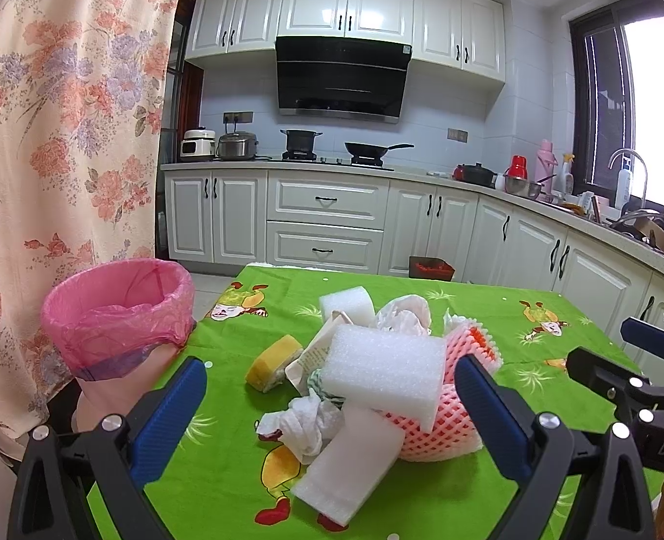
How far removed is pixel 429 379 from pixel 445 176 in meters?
2.26

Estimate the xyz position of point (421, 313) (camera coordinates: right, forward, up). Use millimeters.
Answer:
(102, 329, -50)

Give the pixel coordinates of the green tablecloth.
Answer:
(429, 529)

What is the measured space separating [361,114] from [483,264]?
139.4cm

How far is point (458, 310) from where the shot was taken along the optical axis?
0.52 metres

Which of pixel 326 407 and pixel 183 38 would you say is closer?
pixel 326 407

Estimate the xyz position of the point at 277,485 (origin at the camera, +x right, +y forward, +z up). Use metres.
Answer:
(-0.047, 0.206, -0.185)

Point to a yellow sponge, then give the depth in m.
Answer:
[271,361], 0.297 m

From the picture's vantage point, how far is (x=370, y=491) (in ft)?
0.62

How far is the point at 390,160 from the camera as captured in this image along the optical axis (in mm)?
2177

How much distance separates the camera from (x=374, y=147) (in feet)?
6.08

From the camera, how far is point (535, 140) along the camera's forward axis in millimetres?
1575

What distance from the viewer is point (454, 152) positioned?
2.12 meters

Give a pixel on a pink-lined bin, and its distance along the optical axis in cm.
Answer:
(123, 314), 26.7 cm

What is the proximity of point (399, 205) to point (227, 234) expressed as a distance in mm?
1121

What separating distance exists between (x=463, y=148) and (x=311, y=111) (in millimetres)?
1235

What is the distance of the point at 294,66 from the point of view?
1.72m

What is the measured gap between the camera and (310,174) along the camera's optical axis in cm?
174.0

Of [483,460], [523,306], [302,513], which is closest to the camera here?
[302,513]

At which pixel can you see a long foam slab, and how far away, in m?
(349, 465), 0.197 m

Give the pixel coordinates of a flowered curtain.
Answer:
[50, 124]

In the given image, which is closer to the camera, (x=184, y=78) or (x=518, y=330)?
(x=518, y=330)
